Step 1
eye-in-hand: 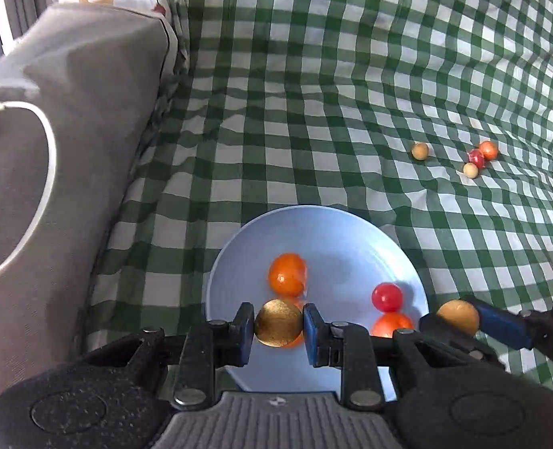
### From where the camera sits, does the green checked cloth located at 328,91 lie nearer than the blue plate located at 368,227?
No

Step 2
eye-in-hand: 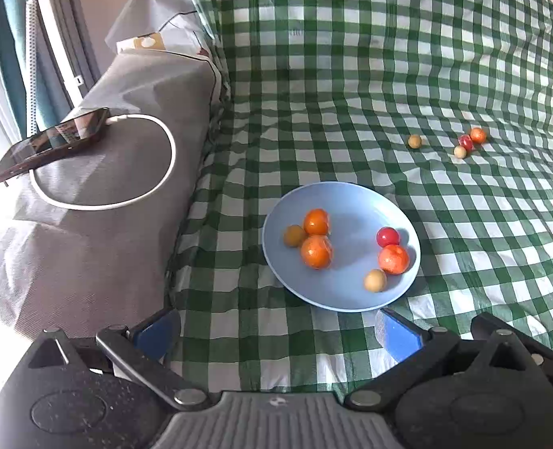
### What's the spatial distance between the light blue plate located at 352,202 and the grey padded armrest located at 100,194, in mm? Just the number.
307

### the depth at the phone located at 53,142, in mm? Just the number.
244

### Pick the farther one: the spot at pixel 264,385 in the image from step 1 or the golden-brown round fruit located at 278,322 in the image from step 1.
spot at pixel 264,385 in the image from step 1

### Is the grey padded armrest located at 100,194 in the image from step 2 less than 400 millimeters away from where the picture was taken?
Yes

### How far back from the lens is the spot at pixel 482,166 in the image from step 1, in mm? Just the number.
421

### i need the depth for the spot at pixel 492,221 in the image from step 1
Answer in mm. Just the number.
349

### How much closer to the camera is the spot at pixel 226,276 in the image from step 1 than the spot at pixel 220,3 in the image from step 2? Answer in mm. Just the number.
258

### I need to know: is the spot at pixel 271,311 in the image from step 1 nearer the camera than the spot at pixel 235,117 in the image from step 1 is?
Yes

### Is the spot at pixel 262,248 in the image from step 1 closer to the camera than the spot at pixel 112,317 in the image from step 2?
No

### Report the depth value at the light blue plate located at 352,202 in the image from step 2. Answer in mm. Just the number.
397

